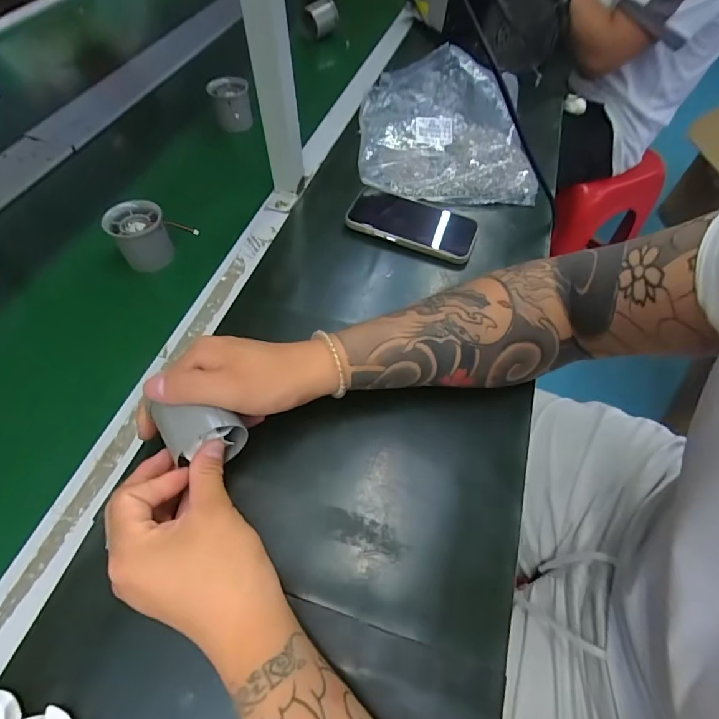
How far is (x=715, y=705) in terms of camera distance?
22.5cm

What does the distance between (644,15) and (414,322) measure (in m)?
0.810

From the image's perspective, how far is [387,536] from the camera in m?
0.318

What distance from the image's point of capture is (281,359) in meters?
0.311

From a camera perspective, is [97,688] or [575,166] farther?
[575,166]

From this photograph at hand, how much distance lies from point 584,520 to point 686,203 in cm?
165.3

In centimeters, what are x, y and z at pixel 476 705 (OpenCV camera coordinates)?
(7.3, 21.6, 26.7)

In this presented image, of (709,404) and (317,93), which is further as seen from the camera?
(317,93)

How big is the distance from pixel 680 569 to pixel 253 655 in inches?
10.28

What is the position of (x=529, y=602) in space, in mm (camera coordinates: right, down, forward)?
(176, 253, 444)

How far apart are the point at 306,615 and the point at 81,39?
1558 millimetres

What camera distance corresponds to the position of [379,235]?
0.487 m

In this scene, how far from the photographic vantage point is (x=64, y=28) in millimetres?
1128

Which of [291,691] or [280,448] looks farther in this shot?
[280,448]

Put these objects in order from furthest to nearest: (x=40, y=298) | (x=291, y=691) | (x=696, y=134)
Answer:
1. (x=696, y=134)
2. (x=40, y=298)
3. (x=291, y=691)

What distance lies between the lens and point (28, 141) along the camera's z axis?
58.2 centimetres

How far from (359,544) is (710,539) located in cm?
21.7

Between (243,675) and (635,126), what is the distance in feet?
3.878

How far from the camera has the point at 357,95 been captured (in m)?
0.804

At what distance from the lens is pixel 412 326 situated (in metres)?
0.339

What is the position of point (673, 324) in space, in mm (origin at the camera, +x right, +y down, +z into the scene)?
(212, -24, 288)

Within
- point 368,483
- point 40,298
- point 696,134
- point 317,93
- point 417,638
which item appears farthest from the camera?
point 696,134

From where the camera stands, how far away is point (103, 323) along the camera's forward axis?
617 mm
